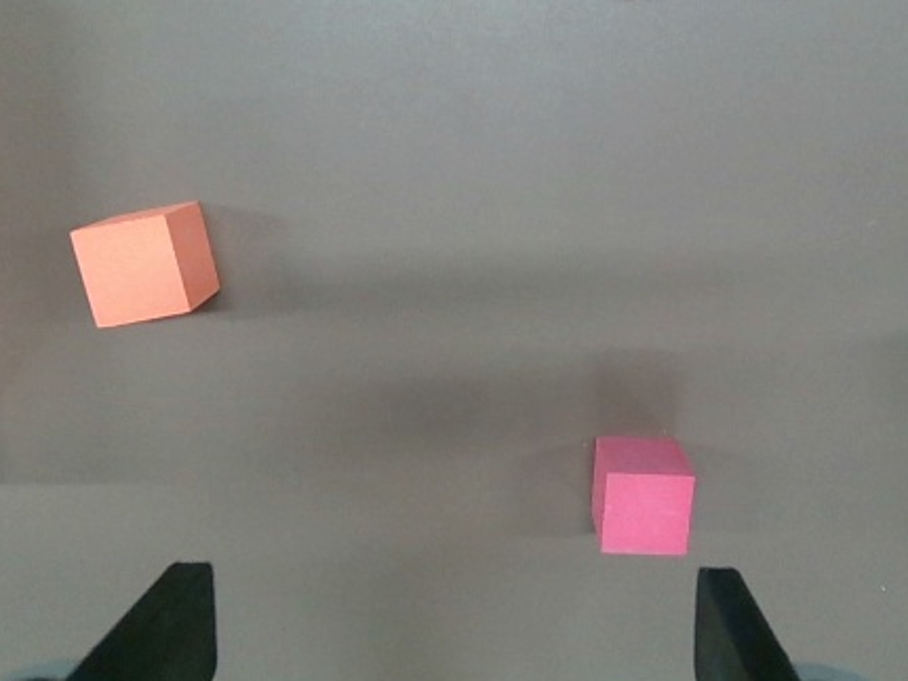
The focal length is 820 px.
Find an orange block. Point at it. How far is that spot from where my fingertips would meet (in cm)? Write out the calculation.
Where the fingertips would meet: at (458, 586), depth ≈ 16.4 cm
Orange block: at (146, 262), depth ≈ 49.4 cm
Forward = object depth − fingertip depth = 49.4 − 16.4 = 33.0 cm
Right of the fingertips ≈ -21.0 cm
Down from the fingertips ≈ -7.1 cm
Total distance = √(forward² + right² + down²) = √(33.0² + (-21.0)² + (-7.1)²) = 39.8 cm
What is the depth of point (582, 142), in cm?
54.3
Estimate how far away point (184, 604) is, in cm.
13.7
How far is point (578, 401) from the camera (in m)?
0.585
